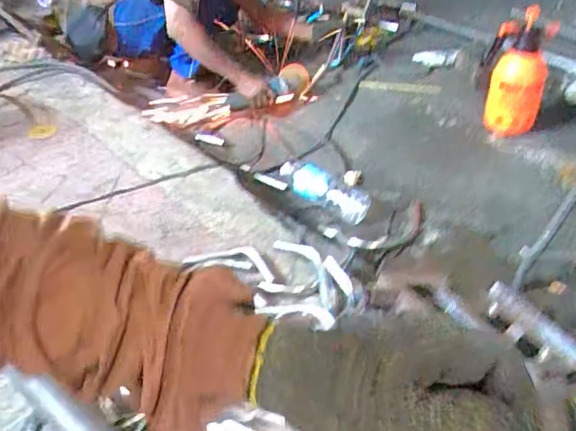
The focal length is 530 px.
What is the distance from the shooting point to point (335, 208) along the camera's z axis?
1309 millimetres

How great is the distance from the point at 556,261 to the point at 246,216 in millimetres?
664

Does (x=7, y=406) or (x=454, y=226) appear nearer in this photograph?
(x=7, y=406)

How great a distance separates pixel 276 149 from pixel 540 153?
749 millimetres

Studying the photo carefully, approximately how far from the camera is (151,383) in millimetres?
309

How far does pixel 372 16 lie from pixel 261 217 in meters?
1.604

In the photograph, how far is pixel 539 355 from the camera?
82.7 cm

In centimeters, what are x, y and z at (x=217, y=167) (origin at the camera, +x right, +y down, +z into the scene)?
(-17.1, -11.7, 129.4)

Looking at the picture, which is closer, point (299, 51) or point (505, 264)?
point (505, 264)

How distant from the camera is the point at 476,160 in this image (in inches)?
58.75

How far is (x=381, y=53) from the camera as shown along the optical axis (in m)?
1.978

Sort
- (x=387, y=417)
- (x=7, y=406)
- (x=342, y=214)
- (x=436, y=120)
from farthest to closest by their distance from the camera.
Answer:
(x=436, y=120)
(x=342, y=214)
(x=7, y=406)
(x=387, y=417)

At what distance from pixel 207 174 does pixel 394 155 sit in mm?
611

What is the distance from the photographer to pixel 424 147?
1582mm

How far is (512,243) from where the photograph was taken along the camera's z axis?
1221 millimetres

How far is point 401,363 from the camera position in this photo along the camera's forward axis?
10.49 inches

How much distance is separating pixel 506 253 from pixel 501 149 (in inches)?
15.82

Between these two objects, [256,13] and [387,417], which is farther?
[256,13]

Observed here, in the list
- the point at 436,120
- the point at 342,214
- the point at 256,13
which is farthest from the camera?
the point at 256,13

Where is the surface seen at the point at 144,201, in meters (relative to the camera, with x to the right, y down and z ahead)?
(-0.320, -0.031, 1.187)

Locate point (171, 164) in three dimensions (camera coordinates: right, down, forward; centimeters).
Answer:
(-29.4, -12.8, 134.7)

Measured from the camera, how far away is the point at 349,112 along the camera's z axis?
163.2cm

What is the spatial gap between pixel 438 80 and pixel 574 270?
88.6 cm
